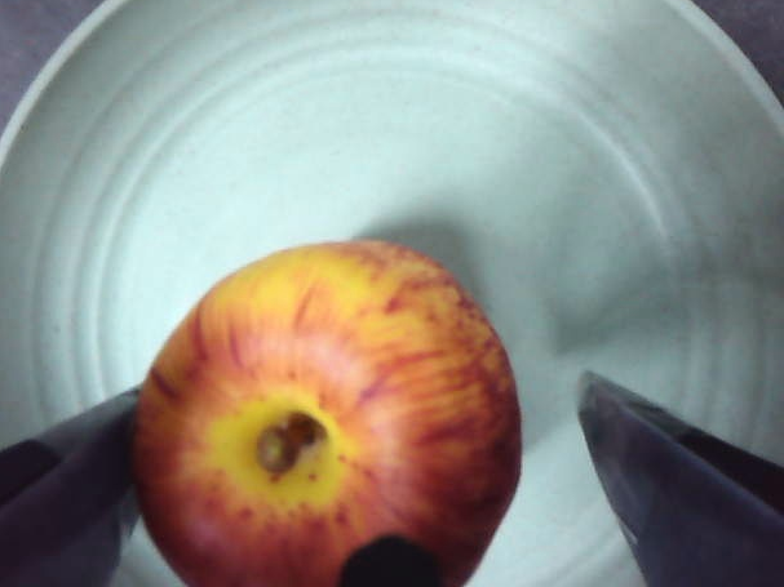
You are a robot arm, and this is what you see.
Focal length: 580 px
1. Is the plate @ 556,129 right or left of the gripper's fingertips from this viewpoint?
Right.
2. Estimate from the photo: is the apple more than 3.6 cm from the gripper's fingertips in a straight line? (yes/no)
Yes.
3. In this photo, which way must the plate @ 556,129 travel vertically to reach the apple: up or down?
Down.
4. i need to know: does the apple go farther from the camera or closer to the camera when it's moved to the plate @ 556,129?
Farther.
